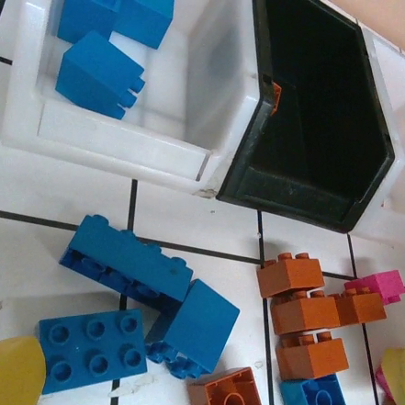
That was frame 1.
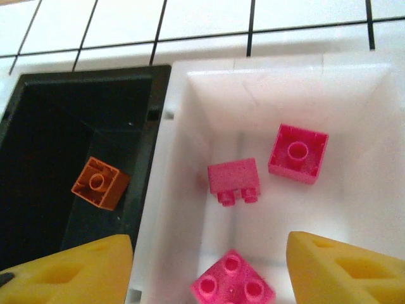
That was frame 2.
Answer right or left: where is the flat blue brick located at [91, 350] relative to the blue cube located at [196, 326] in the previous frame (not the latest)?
left
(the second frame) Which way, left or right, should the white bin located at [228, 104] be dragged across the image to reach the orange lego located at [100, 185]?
left
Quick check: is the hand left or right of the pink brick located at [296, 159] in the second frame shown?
left
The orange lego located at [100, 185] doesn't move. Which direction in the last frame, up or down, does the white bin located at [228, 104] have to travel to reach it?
down
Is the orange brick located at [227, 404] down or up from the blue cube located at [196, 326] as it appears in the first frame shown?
down
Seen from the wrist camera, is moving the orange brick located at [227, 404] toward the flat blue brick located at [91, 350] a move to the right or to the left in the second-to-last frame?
left
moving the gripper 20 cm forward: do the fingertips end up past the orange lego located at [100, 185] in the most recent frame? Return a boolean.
true
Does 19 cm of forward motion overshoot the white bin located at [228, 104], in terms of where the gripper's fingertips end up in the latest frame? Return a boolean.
true
